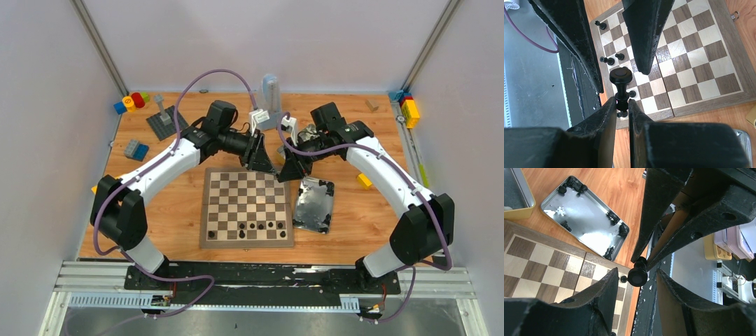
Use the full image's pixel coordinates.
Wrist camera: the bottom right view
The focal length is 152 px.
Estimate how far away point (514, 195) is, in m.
0.267
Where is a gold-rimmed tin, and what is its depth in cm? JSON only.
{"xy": [522, 213], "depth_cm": 24.6}
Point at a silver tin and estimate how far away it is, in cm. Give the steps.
Location: (582, 220)
Opposite edges: (553, 191), (622, 244)
Span in pixels = √((622 − 553)² + (244 − 191)²) = 87 px
True span ≈ 19.5 cm
Depth = focal length × true span ÷ span in pixels = 152 × 19.5 ÷ 87 = 34.1 cm
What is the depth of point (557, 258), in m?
0.277
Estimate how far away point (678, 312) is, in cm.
6.6
